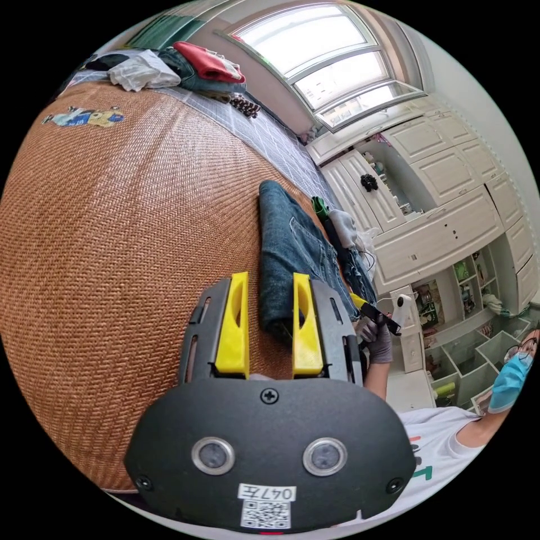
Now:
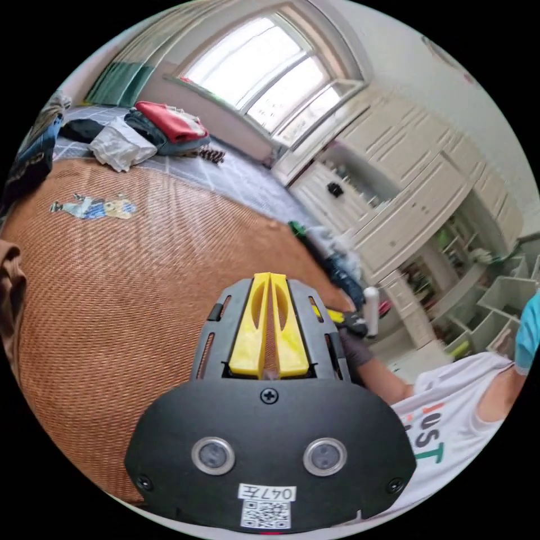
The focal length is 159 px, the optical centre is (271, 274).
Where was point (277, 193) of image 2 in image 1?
[306, 168]
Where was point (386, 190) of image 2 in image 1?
[420, 202]
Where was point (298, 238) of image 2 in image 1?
[319, 218]
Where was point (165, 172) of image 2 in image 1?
[181, 100]
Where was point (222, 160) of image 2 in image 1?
[255, 116]
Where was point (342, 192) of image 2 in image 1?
[375, 188]
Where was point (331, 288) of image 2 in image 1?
[343, 282]
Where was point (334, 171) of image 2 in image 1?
[371, 165]
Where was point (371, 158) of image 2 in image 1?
[414, 164]
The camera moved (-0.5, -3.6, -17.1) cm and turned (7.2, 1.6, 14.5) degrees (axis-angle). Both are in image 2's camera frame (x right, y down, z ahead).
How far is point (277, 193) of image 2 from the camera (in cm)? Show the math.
Match in image 1: (306, 168)
Lens distortion: too large to triangulate
Estimated depth ≈ 202.0 cm
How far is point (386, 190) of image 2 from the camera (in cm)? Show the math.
Match in image 1: (420, 202)
Lens distortion: too large to triangulate
Estimated depth ≈ 187.2 cm
